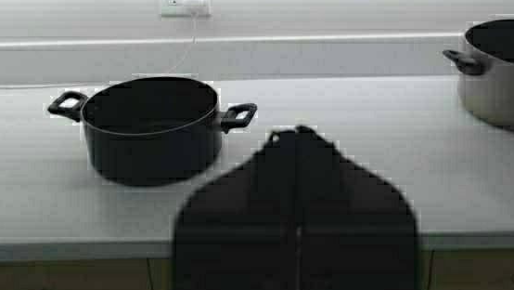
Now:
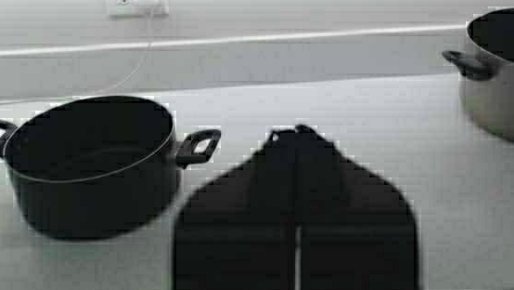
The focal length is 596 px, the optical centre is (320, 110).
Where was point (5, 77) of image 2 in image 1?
[68, 65]
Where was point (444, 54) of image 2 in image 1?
[444, 52]
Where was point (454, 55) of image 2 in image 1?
[452, 53]
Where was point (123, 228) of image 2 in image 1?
[174, 178]
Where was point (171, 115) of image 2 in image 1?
[215, 92]
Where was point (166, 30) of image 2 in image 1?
[208, 28]
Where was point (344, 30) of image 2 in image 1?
[360, 33]
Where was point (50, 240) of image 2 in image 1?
[114, 187]
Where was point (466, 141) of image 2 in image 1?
[461, 128]
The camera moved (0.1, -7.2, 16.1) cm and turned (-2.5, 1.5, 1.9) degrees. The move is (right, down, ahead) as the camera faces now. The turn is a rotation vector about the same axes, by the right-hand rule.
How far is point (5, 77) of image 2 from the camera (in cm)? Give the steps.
Match in image 1: (68, 65)
Lens distortion: small
Corrected for the turn = (68, 65) rotated by (2.5, -1.5, -1.9) degrees = (47, 47)
Parallax in x = 47 − 5 = 42 px
Pixels from centre = 47 − 320 = -273 px
Depth = (focal length × move right − pixels from centre × move ahead) ÷ parallax = (596 × 0.1 − (-273) × 16.1) ÷ 42 = (59.6 − (-4395.3)) ÷ 42 = 4454.9 ÷ 42 = 106.1 cm
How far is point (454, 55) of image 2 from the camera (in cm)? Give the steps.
Match in image 1: (452, 53)
Lens distortion: small
Corrected for the turn = (452, 53) rotated by (2.5, -1.5, -1.9) degrees = (434, 23)
Parallax in y = 23 − 55 = -32 px
Pixels from centre = 23 − 110 = -87 px
Depth = (focal length × move down − pixels from centre × move ahead) ÷ parallax = (596 × (-7.2) − (-87) × 16.1) ÷ (-32) = (-4291.2 − (-1400.7)) ÷ (-32) = -2890.5 ÷ (-32) = 90.3 cm
